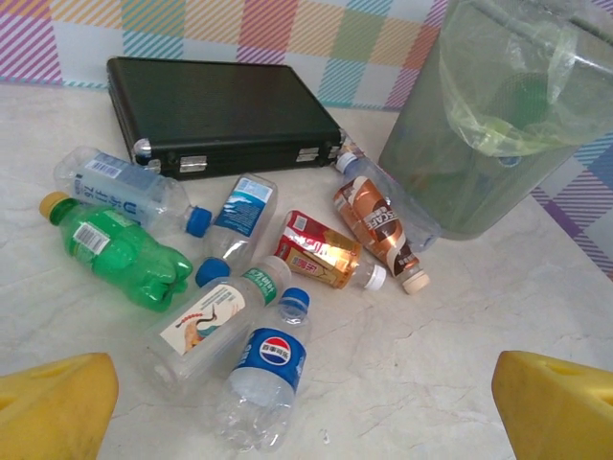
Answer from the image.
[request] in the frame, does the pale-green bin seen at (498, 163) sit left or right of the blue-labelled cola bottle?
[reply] right
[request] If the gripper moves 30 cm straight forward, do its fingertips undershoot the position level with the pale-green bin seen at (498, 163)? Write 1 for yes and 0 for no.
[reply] 1
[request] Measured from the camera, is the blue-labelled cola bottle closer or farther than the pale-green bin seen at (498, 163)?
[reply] closer
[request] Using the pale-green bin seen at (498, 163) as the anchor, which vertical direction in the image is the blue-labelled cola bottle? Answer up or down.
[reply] down
